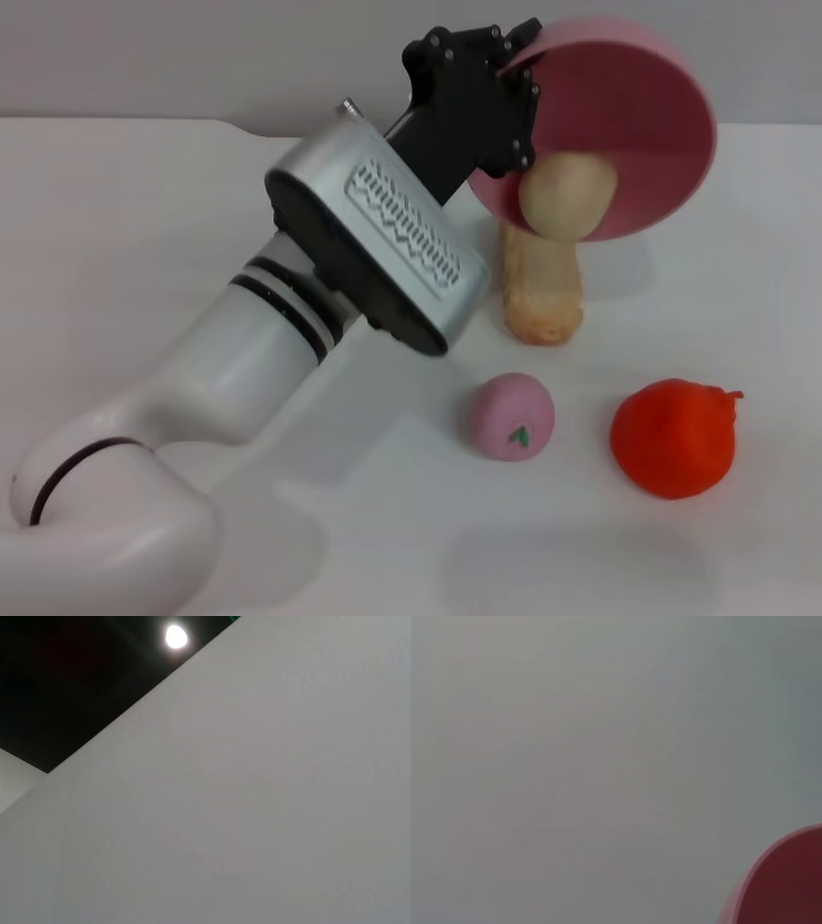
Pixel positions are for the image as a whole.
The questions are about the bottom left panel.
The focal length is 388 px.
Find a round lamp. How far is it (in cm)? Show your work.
Pixel: (175, 637)
Endpoints: (165, 636), (187, 636)
Span in the image = 187 - 165 = 22 px
Actual span ~ 17.6 cm
Depth = focal length * actual span / span in the image = 388 * 17.6 / 22 = 310.4 cm
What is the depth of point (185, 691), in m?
1.112
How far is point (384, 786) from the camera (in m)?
0.576
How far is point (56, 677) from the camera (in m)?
3.679
